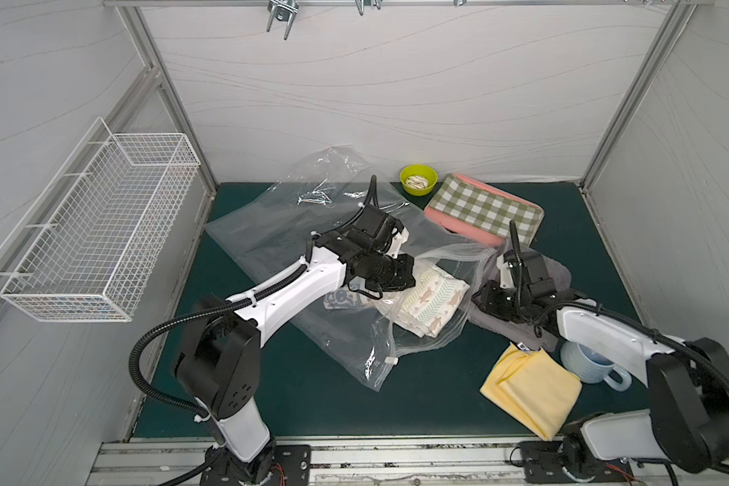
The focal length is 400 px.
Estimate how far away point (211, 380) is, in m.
0.46
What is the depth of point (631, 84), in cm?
101.1
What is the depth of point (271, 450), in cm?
66.9
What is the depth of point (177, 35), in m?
0.91
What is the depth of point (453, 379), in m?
0.86
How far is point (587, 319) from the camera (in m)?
0.59
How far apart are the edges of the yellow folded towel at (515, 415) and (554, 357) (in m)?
0.16
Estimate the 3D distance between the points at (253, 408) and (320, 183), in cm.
71.2
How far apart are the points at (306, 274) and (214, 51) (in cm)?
67.5
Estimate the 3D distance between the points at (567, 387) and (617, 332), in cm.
36.5
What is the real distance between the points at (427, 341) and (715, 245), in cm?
62.4
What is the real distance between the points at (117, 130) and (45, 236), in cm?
26.7
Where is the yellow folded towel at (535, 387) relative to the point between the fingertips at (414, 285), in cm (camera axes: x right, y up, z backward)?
25.7, -21.7, 0.9
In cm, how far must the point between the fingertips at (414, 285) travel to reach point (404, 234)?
11.4
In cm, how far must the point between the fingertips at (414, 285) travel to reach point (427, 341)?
15.3
